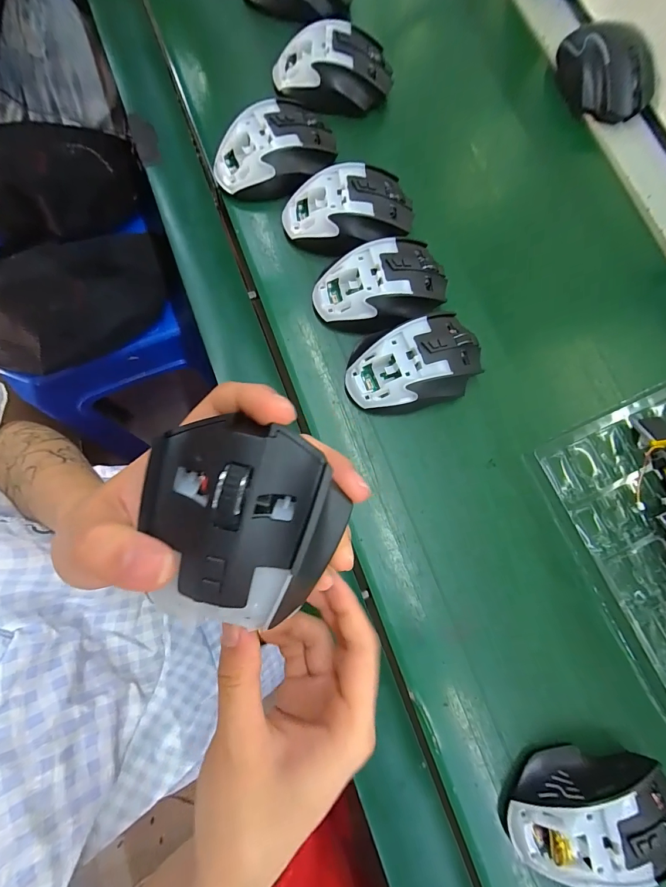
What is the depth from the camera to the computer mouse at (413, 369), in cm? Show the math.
Edges: (344, 383), (480, 347)
Real size parallel to the image plane ~ 11.6 cm
Apparent size = sqrt((480 - 344)**2 + (383 - 347)**2) = 141 px
Focal length ~ 370 px
Distance = focal length * real size / apparent size = 370 * 11.6 / 141 = 30.4 cm
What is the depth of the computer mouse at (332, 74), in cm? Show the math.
Edges: (272, 71), (392, 71)
Real size parallel to the image plane ~ 11.8 cm
Apparent size = 392 - 272 = 120 px
Distance = focal length * real size / apparent size = 370 * 11.8 / 120 = 36.4 cm
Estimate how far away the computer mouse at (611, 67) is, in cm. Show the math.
Edges: (606, 21), (606, 124)
Real size parallel to the image plane ~ 10.6 cm
Apparent size = 124 - 21 = 103 px
Distance = focal length * real size / apparent size = 370 * 10.6 / 103 = 38.1 cm
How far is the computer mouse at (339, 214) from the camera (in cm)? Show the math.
Edges: (281, 214), (413, 214)
Real size parallel to the image plane ~ 11.8 cm
Apparent size = 413 - 281 = 132 px
Distance = focal length * real size / apparent size = 370 * 11.8 / 132 = 33.1 cm
